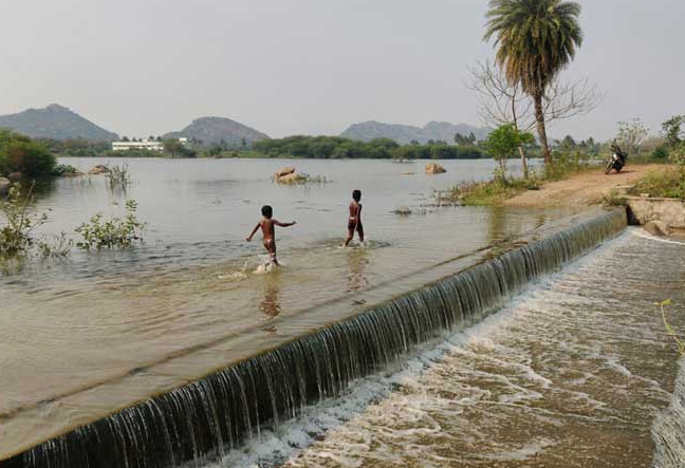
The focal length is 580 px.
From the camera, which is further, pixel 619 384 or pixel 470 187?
pixel 470 187

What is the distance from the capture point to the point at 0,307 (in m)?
8.80

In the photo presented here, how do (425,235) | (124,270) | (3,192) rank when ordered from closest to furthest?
(124,270)
(425,235)
(3,192)

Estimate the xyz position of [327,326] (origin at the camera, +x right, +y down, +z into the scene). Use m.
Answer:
(-0.18, 1.07, 6.71)

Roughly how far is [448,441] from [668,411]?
2.51 meters

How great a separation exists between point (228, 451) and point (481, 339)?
15.1 feet

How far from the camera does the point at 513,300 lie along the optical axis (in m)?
10.9

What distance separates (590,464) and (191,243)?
40.2 ft

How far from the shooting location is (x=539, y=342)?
8.52 metres

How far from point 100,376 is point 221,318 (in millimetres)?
2250

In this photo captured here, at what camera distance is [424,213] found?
22.0m

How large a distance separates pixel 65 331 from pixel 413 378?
440 centimetres

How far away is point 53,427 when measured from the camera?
4312mm

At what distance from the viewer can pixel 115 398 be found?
4805 millimetres

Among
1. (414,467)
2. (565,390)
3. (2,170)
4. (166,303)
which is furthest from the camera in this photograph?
(2,170)

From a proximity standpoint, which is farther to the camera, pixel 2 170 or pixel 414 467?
pixel 2 170

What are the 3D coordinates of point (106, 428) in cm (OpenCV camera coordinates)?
(-178, 146, 439)

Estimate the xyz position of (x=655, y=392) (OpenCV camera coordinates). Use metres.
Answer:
(3.58, 1.81, 6.71)

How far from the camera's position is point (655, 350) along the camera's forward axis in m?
8.17

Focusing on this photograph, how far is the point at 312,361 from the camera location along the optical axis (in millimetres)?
6325

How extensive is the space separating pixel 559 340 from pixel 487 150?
19.5 metres

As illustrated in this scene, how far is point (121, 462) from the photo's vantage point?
14.7ft

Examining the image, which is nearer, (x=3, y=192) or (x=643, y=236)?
(x=643, y=236)
